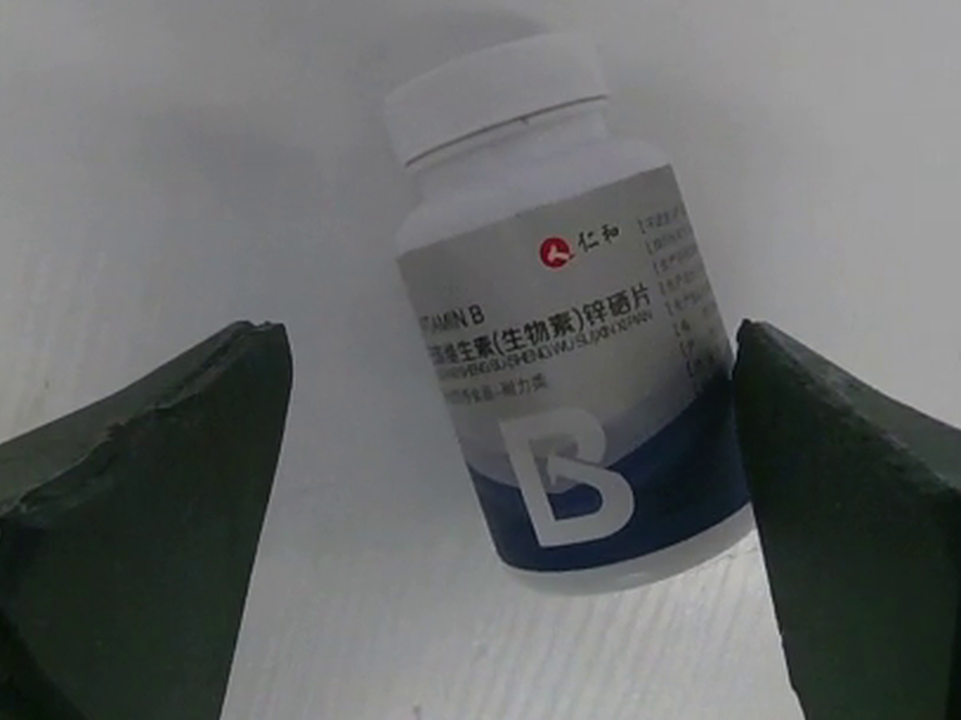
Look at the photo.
- How far is the round white cap in front of your fingers, counting only the gripper's forward direction, in millimetres? A rough figure will do. Reply in plain English.
- Approximately 25mm.
- How much do the fingers need to go left or right to get in line with the white-capped bottle, in millimetres? A rough figure will do. Reply in plain English.
- 6mm to the right, more or less.
- please estimate depth for the white-capped bottle
(Unit: millimetres) A rough figure will do. Reply in plain English.
- 133mm.
- Q: lateral offset of the round white cap from the end effector's fingertips. (Unit: millimetres) A rough figure will do. Reply in plain English.
- 4mm to the left, more or less.
